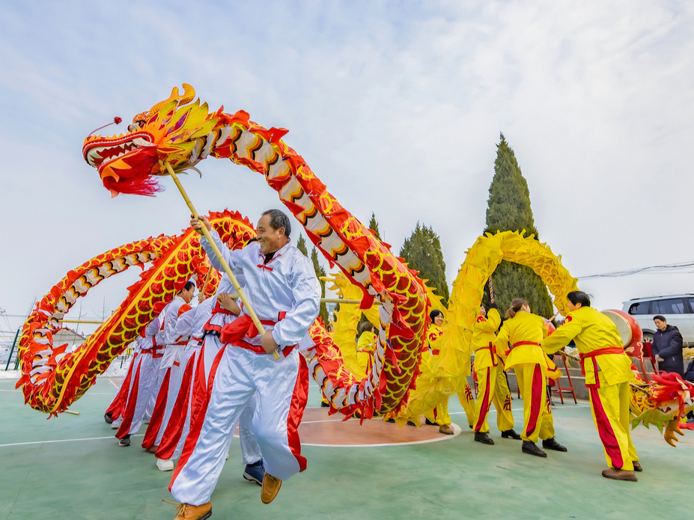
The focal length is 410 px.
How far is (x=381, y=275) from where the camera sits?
2738 millimetres

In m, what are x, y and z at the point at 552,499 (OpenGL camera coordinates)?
(1.46, -1.72, -2.98)

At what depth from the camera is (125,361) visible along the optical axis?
20.2 meters

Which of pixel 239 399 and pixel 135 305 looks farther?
pixel 135 305

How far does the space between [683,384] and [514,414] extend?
11.6ft

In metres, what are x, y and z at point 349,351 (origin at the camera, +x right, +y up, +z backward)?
(0.03, -1.66, -7.37)

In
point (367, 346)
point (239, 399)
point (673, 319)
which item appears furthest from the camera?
point (673, 319)

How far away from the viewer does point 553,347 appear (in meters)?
4.18

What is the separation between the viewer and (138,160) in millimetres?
2585

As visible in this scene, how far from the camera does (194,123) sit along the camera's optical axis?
2674 millimetres

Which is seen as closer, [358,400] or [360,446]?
[358,400]

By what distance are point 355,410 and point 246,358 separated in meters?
1.32

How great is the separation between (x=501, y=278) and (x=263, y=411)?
12862mm

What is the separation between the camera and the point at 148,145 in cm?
261

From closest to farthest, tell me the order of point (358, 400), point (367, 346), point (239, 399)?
point (239, 399) → point (358, 400) → point (367, 346)

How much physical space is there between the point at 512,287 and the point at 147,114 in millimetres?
12813

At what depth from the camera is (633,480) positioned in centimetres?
350

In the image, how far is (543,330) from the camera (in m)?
4.91

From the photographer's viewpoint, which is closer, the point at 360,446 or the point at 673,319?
the point at 360,446

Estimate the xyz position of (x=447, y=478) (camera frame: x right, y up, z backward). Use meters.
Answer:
(0.82, -1.79, -3.37)

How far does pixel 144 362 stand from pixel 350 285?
3631 mm

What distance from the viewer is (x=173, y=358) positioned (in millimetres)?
4220

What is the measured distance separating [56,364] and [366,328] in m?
5.29
